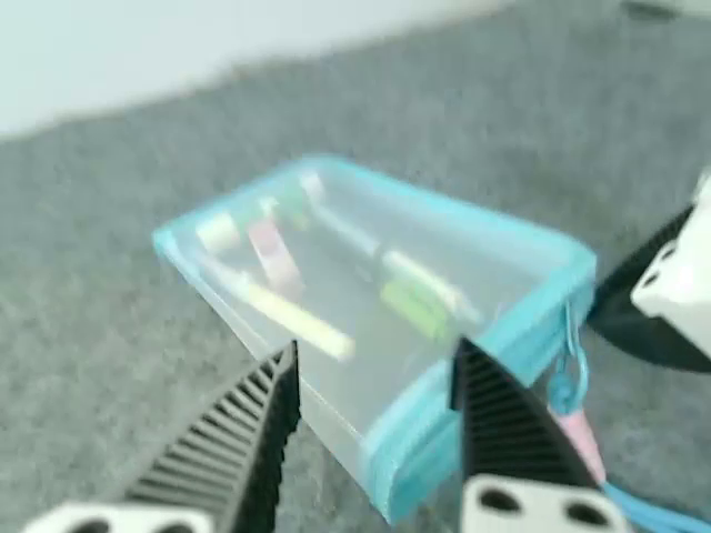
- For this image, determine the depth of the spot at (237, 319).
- Close to 22.0 centimeters.
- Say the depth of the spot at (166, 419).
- About 22.3 centimeters from the camera.
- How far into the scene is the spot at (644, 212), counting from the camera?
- About 24.2 centimeters from the camera.
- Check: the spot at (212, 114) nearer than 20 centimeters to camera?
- No
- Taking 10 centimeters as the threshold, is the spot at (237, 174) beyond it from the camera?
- Yes
